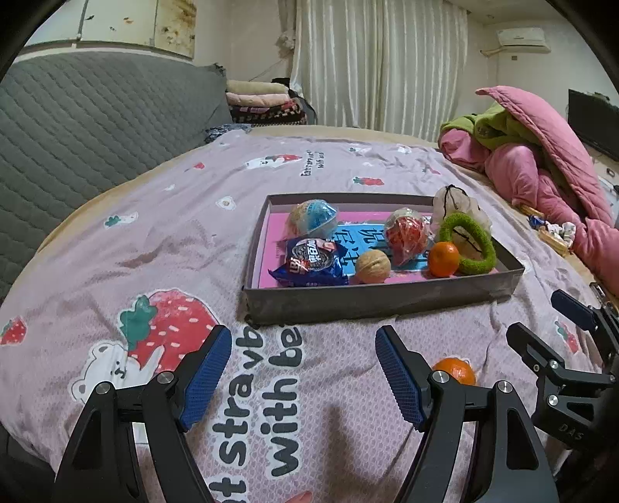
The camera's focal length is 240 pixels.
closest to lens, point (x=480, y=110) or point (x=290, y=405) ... point (x=290, y=405)
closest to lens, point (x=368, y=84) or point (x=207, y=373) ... point (x=207, y=373)
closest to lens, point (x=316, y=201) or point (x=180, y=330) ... point (x=180, y=330)
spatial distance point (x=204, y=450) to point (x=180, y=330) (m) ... 0.10
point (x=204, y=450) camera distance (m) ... 0.11
